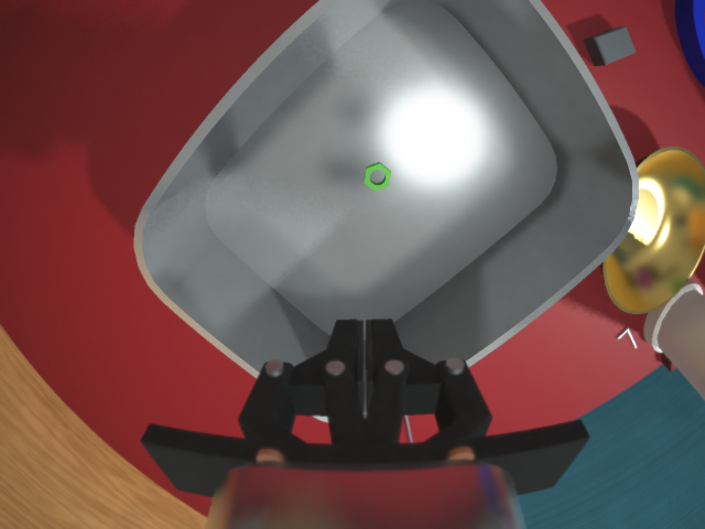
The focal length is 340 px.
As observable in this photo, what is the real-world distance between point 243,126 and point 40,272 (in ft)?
1.00

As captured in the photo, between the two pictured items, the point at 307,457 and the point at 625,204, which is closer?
the point at 307,457

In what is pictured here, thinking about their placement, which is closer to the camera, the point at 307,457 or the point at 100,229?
the point at 307,457

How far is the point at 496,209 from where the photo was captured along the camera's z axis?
22.8 cm

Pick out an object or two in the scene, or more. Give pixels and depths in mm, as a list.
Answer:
- hex key (629,334): 277 mm
- block (609,45): 158 mm
- bin (452,208): 229 mm
- bowl (660,233): 227 mm
- nut (381,183): 217 mm

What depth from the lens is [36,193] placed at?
8.90 inches

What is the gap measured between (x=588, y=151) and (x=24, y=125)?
454 mm

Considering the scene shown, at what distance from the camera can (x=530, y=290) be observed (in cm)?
17.8

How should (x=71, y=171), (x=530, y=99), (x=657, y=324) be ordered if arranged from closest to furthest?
(x=530, y=99)
(x=71, y=171)
(x=657, y=324)

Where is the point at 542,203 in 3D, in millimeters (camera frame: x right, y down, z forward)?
(140, -45, 223)

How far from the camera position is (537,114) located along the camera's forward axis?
190mm

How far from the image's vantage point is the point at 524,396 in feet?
1.02

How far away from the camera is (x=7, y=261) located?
0.26 meters

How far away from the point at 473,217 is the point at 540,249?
55 millimetres

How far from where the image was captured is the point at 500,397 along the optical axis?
1.021 feet

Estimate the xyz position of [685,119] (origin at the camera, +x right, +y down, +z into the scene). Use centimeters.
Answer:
(30.2, -13.1, 18.5)

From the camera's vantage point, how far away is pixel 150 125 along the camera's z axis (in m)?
0.21

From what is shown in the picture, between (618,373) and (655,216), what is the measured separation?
0.635ft
